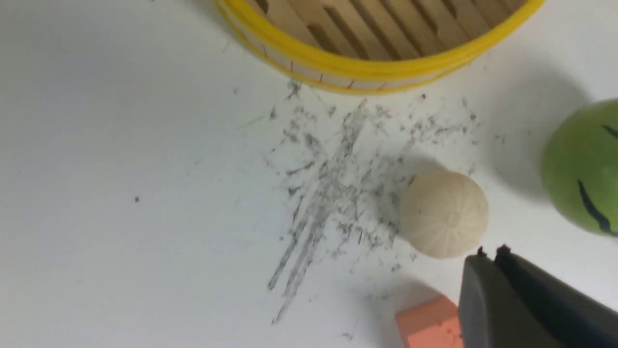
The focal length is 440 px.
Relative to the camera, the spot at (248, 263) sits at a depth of 0.282 m.
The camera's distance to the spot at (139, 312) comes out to 0.281 m.
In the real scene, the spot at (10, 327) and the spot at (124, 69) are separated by 0.180 m, point to point.
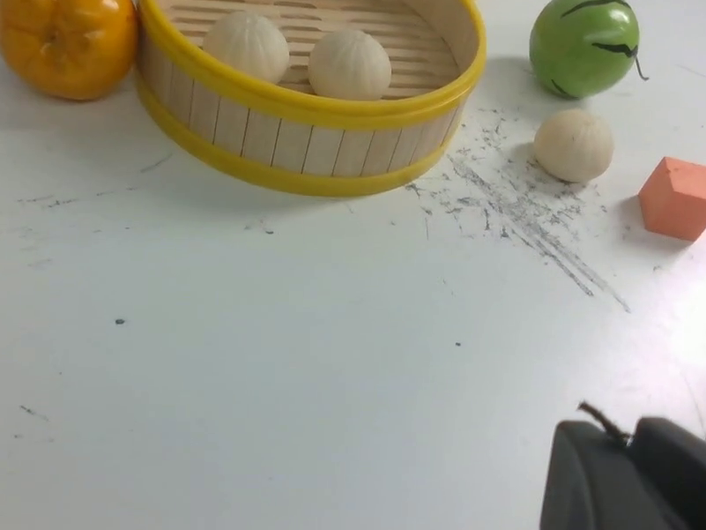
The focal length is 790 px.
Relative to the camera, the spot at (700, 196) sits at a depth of 0.511 m.
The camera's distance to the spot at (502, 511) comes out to 0.371 m.
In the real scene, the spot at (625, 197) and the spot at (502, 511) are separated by 0.266 m, point to point.
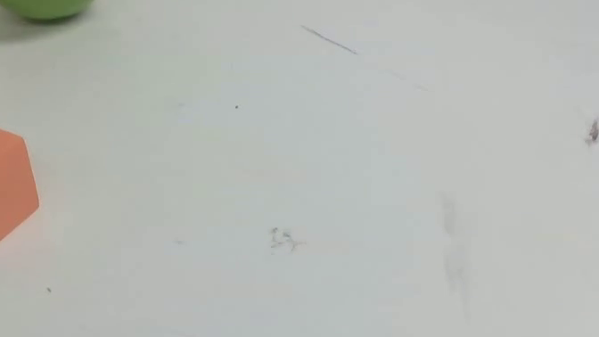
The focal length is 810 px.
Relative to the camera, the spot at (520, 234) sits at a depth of 0.310 m.
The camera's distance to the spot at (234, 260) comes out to 0.297 m.
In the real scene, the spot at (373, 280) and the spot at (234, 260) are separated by 0.051 m, point to point.
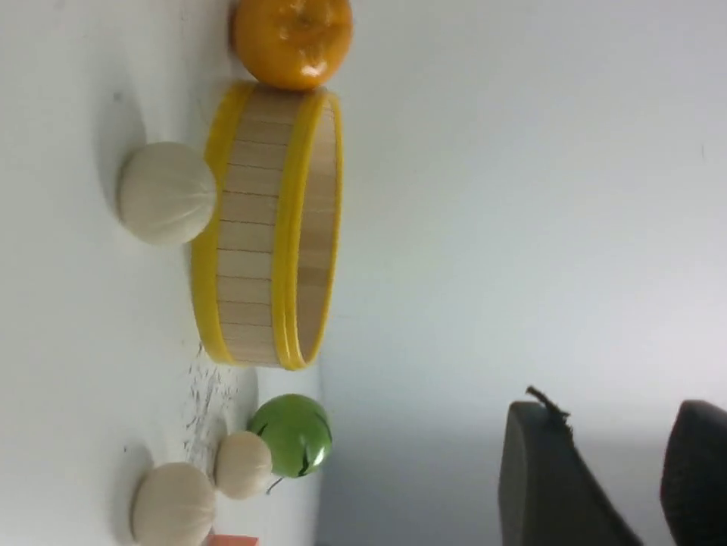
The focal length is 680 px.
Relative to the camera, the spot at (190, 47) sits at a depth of 0.386 m.
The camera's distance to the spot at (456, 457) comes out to 1.105 m.
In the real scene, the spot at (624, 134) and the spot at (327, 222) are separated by 0.388 m, point to point.
